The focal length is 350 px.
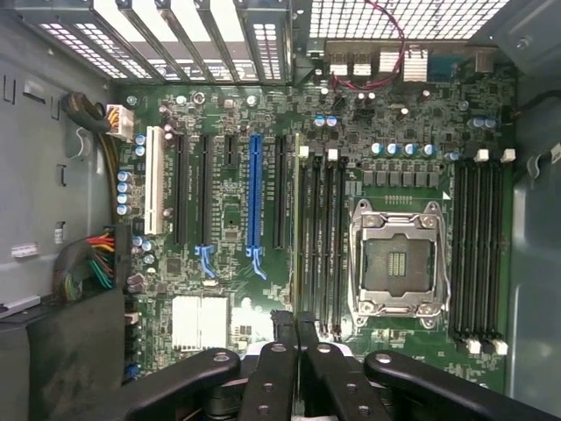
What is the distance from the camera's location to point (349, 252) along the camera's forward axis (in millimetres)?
280

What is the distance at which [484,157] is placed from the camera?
257 mm

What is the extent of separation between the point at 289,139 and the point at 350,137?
0.161ft

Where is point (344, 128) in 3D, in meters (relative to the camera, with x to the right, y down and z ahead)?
(0.053, -0.070, 0.280)

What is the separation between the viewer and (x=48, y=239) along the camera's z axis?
0.722ft

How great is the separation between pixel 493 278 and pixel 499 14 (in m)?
0.189

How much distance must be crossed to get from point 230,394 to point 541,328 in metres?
0.254

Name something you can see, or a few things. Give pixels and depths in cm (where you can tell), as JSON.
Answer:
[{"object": "ram", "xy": [296, 219]}, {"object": "socket", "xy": [398, 264], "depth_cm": 27.7}, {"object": "black slot bank", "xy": [323, 237], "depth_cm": 28.1}]

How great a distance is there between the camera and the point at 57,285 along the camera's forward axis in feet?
0.721

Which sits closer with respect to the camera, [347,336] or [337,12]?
[337,12]

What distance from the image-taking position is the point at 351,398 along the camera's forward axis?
7.9 centimetres

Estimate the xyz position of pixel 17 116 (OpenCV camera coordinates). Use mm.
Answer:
(-149, -56, 193)

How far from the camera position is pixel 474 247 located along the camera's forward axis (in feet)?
0.898

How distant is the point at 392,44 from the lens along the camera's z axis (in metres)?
0.244

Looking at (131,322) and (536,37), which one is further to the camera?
(131,322)

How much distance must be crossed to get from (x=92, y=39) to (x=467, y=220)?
296 mm

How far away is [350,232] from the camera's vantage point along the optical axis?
0.905 feet

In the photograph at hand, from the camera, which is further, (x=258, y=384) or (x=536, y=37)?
(x=536, y=37)
